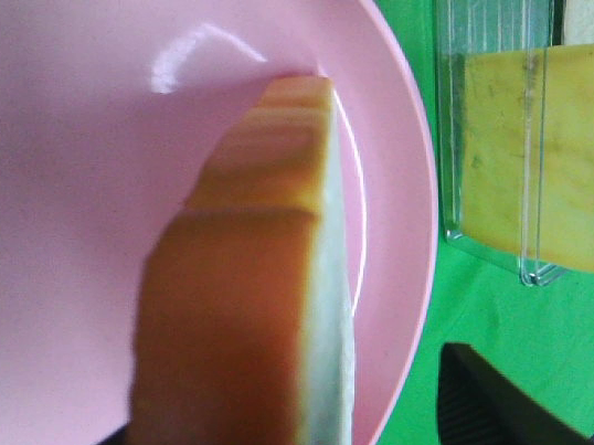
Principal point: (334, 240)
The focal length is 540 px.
Relative to the camera, where is the cheese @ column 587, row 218? Axes are x right, y down, z forward; units are mm.
Answer:
[90, -8, 195]
Tell me the x, y, z offset in mm from the gripper's fingertips to the bread slice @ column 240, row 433, along camera axes x right, y down, z forward.
Answer:
[-10, -11, -62]
